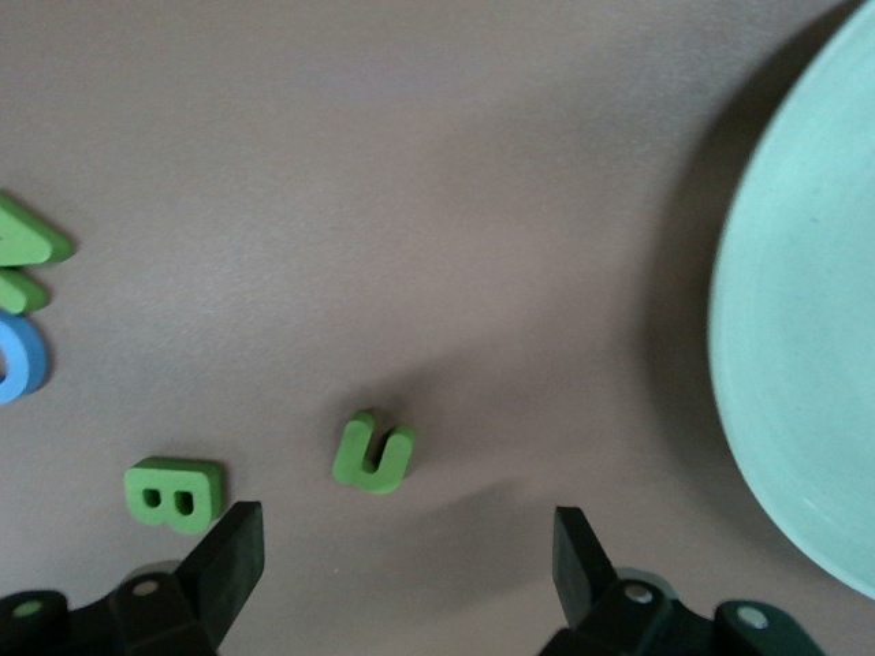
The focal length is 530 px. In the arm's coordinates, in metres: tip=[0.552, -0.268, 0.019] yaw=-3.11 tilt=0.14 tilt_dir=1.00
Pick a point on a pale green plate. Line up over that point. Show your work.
Pale green plate: pixel (790, 338)
Where the gripper would land: (417, 496)
Offset right in the image ≈ 0.115 m
Offset up in the image ≈ 0.059 m
Image right, in the arm's axes = (cos(yaw), sin(yaw)) = (cos(-3.11), sin(-3.11)) = (-1.000, -0.032)
Image up, in the arm's axes = (-sin(yaw), cos(yaw)) = (0.032, -1.000)
Move = offset right × image right + offset up × image up = 0.115 × (-1.000, -0.032) + 0.059 × (0.032, -1.000) = (-0.113, -0.063) m
Target = tip + move = (0.552, -0.268) + (-0.113, -0.063) = (0.439, -0.331) m
Distance to move = √((-0.113)² + (-0.063)²) = 0.129 m
Already lined up (within 0.02 m)? 0.129 ≥ 0.02, so no
